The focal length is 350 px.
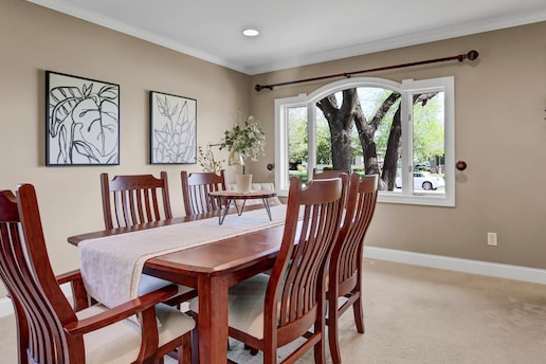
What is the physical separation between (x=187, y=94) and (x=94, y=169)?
55.2 inches

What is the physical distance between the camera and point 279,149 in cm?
483

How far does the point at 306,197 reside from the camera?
137 centimetres

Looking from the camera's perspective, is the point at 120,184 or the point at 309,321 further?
the point at 120,184

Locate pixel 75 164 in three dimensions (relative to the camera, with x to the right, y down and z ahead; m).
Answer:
(-1.70, -0.15, 3.09)

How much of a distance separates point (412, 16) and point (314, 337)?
293cm

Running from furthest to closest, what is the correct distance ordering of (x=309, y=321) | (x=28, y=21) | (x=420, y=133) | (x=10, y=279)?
(x=420, y=133) → (x=28, y=21) → (x=309, y=321) → (x=10, y=279)

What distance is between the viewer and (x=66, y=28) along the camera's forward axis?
3.00 metres

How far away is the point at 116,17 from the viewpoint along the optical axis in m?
3.23

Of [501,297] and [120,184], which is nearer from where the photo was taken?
[120,184]

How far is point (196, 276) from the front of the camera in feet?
4.24

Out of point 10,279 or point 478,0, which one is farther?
point 478,0

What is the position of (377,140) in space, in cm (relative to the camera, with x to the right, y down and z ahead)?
(125, -50, 414)

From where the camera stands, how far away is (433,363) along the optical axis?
1.97 meters

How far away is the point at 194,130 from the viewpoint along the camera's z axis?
4181mm

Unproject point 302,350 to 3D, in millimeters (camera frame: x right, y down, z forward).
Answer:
(136, 779, 1644)

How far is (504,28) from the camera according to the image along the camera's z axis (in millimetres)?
3227

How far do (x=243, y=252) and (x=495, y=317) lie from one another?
2.12 meters

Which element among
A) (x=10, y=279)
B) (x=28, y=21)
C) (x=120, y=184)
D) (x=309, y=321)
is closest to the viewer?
(x=10, y=279)

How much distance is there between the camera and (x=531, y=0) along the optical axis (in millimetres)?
2844

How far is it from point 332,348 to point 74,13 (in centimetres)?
331

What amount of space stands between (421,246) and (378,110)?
162 cm

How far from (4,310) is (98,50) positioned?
2273 mm
